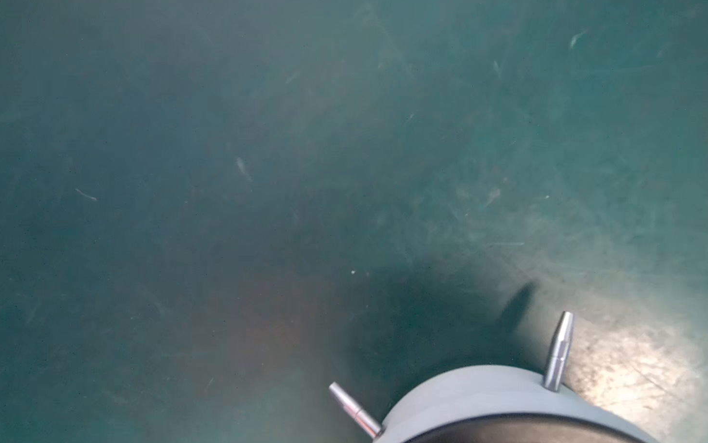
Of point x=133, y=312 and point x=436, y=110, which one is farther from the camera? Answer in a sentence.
Between point x=436, y=110 and point x=133, y=312, the object deeper in the scene is point x=133, y=312.

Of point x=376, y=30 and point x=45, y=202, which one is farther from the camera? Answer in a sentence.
Between point x=45, y=202 and point x=376, y=30, the object deeper in the scene is point x=45, y=202.

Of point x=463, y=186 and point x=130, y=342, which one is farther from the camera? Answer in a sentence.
Between point x=130, y=342 and point x=463, y=186, the object deeper in the scene is point x=130, y=342.

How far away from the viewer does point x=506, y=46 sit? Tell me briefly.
The scene depth at point x=506, y=46 is 116 mm.

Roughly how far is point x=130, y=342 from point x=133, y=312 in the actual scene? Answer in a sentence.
The direct distance between point x=130, y=342 and point x=133, y=312 works out to 14 mm.

